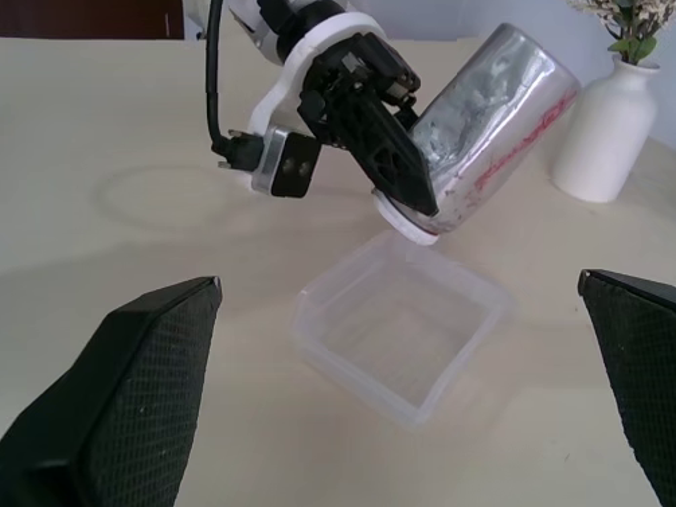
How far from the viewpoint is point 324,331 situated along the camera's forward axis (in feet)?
1.147

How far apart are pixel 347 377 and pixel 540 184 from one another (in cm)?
35.6

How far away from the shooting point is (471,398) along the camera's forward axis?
12.70 inches

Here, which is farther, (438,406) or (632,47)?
(632,47)

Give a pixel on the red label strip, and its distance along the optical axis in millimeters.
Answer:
(524, 144), 260 millimeters

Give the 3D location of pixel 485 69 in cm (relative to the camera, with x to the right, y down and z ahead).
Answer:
(7.1, -8.9, 25.0)

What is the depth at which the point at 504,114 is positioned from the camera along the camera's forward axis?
0.249 meters

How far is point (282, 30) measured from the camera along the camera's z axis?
28.9 centimetres

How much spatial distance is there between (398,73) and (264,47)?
0.279 ft

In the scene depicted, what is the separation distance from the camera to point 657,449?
0.246 feet

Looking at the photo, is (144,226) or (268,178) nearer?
(268,178)

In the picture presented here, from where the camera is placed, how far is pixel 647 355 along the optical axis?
0.078m

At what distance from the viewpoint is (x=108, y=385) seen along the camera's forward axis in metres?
0.064

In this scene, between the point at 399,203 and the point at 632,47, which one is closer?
the point at 399,203

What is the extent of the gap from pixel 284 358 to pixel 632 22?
16.50 inches

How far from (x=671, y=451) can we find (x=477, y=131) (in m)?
0.204

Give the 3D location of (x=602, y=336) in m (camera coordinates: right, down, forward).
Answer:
(0.048, 0.015, 0.094)

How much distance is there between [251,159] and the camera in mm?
296
